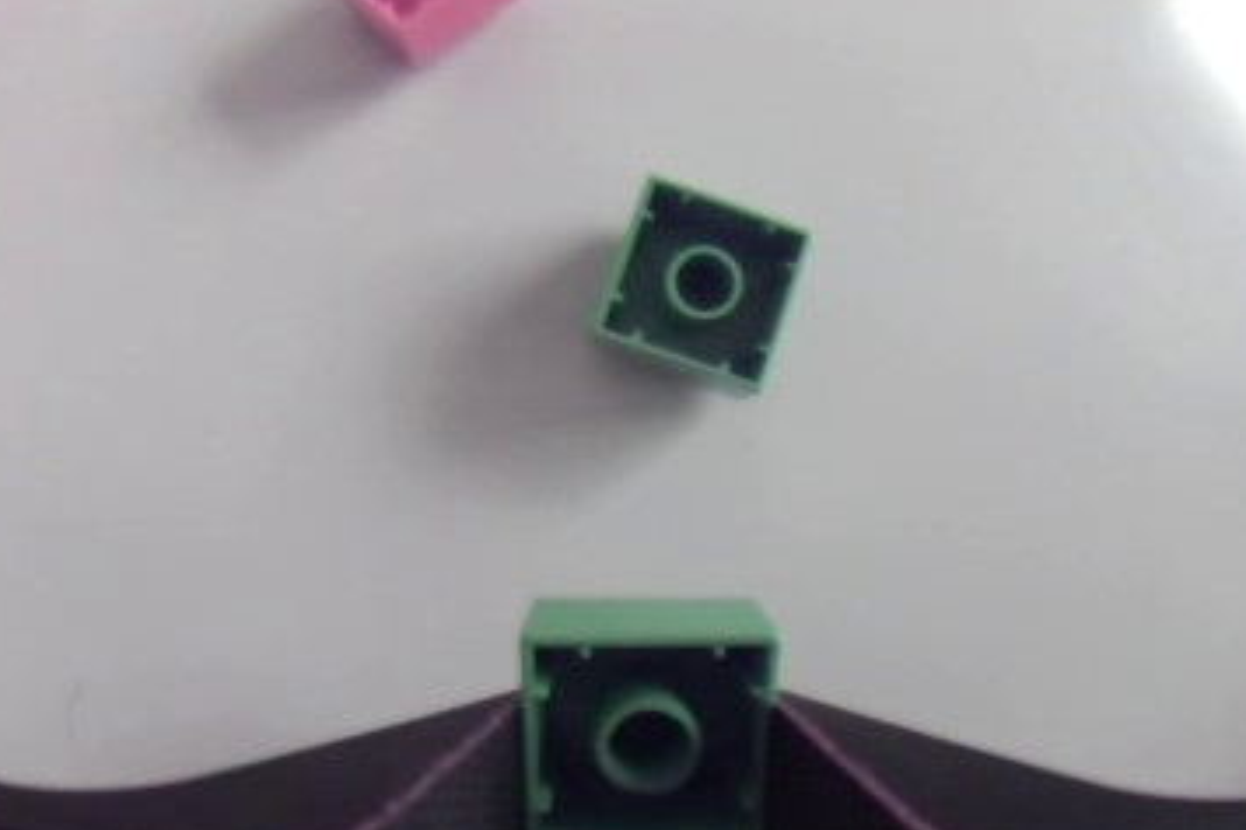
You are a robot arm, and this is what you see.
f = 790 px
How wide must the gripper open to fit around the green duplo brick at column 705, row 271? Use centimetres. Around 3.2 cm across.
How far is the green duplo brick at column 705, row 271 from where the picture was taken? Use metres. Around 0.139 m.
